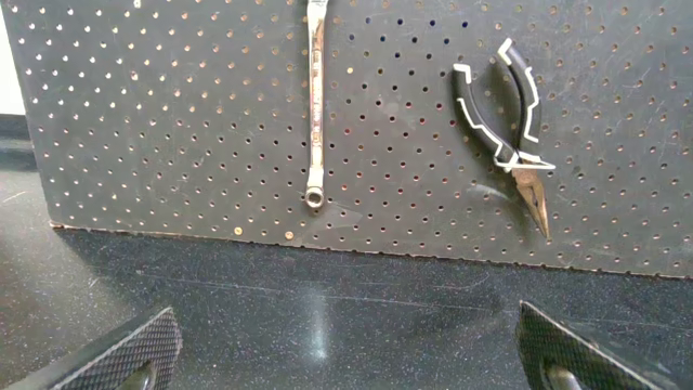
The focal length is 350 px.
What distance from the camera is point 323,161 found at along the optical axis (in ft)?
1.069

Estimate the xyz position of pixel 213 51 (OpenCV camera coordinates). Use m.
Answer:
(-0.109, -0.126, 0.304)

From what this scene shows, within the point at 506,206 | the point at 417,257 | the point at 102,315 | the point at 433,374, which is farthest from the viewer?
the point at 417,257

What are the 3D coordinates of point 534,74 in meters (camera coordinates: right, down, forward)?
(0.160, -0.099, 0.285)

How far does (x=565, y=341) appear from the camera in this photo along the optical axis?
7.4 centimetres

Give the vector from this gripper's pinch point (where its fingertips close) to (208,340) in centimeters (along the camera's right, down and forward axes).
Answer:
(-9.8, 7.3, 16.6)

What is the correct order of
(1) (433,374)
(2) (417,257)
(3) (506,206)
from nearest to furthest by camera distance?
(1) (433,374) < (3) (506,206) < (2) (417,257)

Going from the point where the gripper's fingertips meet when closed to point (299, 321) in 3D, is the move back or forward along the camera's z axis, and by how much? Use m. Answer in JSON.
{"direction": "forward", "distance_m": 0.184}

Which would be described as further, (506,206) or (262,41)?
(506,206)

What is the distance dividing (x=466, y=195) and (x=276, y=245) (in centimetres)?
19.2

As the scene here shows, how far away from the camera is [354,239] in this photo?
0.348 meters

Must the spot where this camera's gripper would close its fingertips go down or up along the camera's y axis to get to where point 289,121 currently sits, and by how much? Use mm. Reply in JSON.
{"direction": "up", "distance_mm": 102}

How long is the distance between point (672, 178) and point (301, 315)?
0.335m

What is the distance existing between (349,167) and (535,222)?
18.0 centimetres

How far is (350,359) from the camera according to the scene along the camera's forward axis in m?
0.253

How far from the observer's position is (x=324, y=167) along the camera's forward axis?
1.075ft

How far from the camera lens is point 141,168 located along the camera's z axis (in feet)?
1.136

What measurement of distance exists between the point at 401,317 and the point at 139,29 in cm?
33.3

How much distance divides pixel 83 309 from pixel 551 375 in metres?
0.333

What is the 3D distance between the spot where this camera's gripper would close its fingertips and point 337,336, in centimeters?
18.7

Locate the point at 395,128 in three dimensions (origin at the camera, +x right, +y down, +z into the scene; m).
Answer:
(0.050, -0.060, 0.310)

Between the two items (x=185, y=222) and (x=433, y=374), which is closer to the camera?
(x=433, y=374)

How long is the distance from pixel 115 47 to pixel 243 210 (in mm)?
185

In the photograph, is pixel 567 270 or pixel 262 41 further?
pixel 567 270

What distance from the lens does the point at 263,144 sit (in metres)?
0.326

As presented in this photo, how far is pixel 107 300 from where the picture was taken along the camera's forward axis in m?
0.291

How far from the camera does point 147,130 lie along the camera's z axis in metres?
0.333
